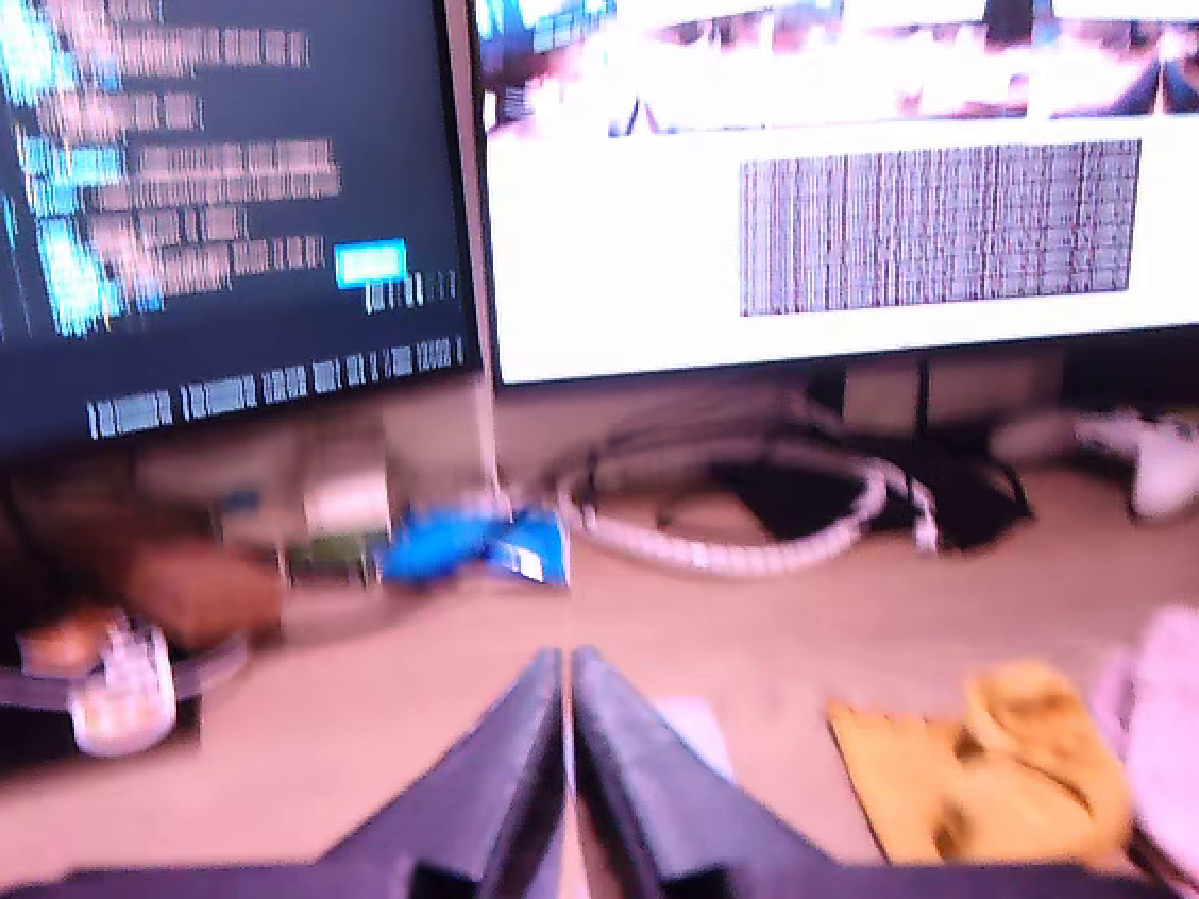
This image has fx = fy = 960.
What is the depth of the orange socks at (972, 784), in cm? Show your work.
Physical size ≈ 8.9 cm
Edges: (863, 810), (1111, 753)
Apparent size = √((1111 - 863)² + (810 - 753)²) = 254 px
Distance from the camera = focal length · physical size / apparent size = 960 · 8.9 / 254 = 33.6 cm
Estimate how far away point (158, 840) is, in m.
0.320
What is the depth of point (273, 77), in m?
0.480
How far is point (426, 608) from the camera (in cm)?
44.2
